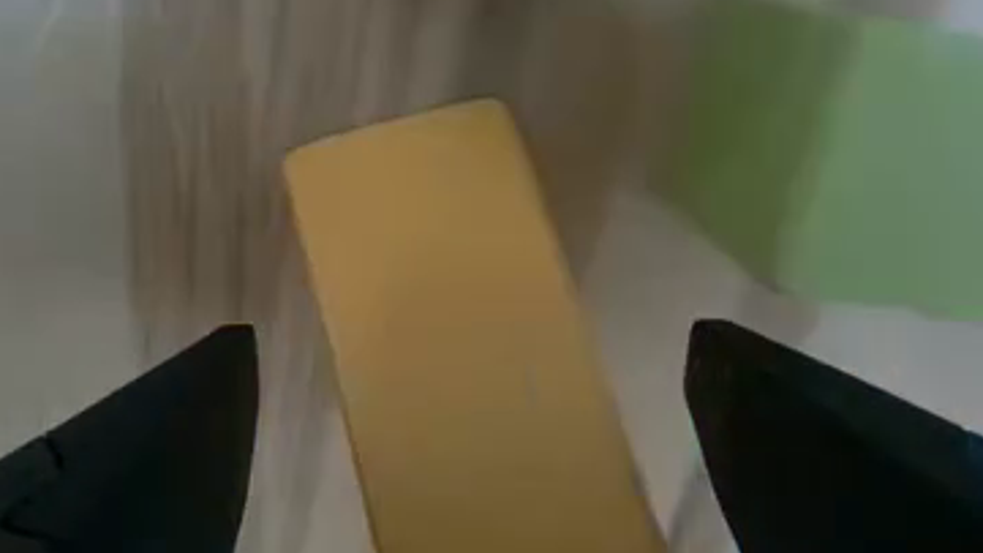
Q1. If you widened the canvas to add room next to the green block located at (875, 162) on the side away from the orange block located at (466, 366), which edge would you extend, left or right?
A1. Right

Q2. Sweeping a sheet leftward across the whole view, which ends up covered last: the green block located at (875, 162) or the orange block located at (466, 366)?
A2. The orange block

